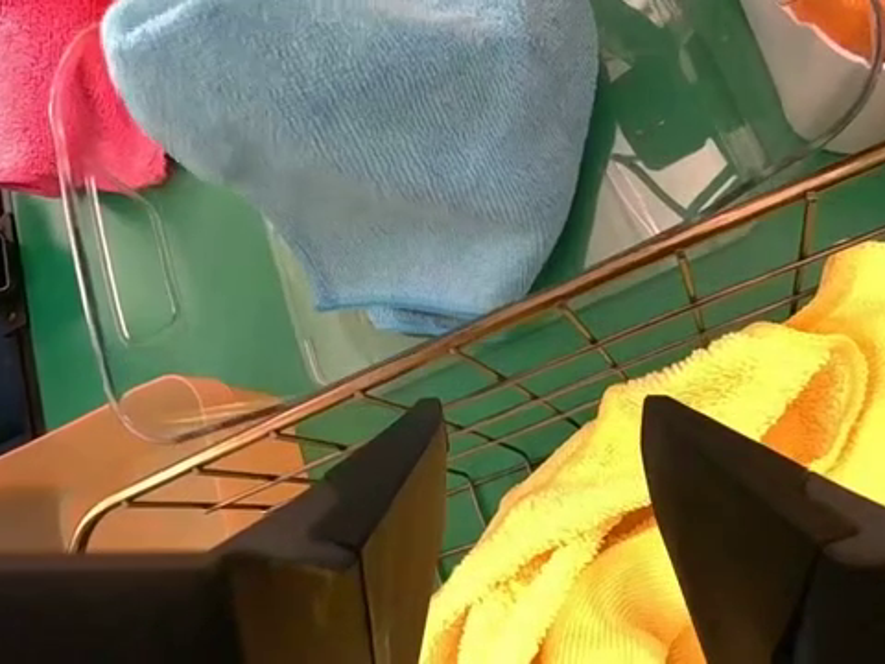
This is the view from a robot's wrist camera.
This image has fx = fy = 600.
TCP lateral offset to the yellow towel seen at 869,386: Right 89 mm
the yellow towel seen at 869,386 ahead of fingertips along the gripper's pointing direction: 44 mm
